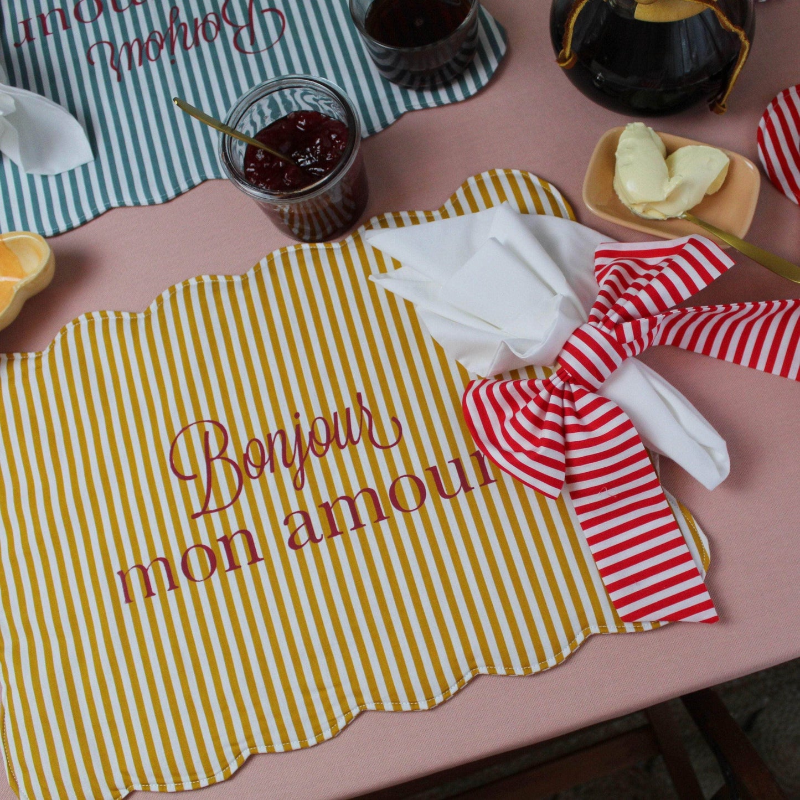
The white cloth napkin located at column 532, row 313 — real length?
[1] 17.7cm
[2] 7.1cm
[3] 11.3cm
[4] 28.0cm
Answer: [4]
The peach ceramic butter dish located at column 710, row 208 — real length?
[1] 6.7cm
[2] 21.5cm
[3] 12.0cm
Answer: [3]
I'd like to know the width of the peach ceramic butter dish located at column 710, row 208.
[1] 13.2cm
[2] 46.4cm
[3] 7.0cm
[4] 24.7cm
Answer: [3]
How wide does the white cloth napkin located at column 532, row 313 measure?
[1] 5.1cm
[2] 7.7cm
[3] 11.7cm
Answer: [3]
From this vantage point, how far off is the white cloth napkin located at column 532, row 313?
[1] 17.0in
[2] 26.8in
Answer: [2]
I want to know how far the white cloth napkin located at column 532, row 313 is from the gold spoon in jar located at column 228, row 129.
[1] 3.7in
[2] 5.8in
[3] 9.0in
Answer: [3]
